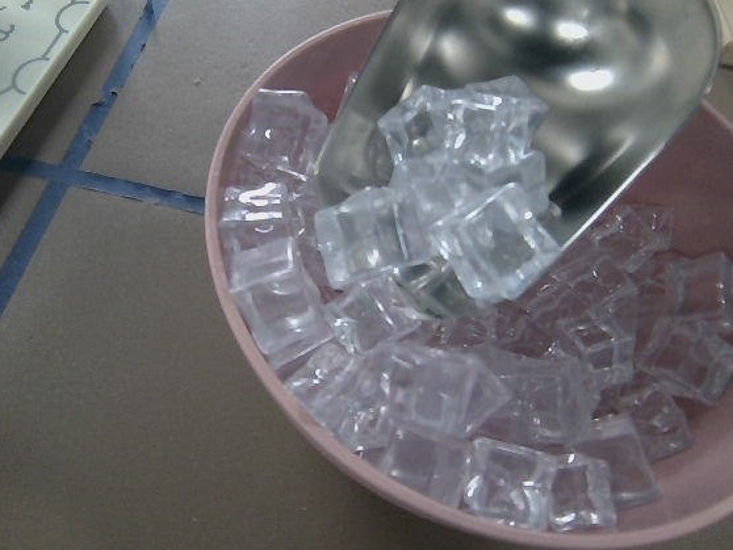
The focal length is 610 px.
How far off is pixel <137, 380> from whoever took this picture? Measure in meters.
Roughly 0.250 m from the viewpoint.
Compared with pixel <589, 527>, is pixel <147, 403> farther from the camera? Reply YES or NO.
YES
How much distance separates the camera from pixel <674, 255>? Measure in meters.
The depth is 0.252 m.
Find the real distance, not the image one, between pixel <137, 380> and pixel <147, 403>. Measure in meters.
Approximately 0.011 m.
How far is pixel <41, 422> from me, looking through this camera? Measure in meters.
That's 0.236 m.
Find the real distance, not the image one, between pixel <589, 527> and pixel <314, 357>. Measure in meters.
I get 0.090 m.
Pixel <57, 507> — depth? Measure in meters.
Pixel <57, 507> sits about 0.222 m away.
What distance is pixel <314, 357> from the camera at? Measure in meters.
Close to 0.185 m.
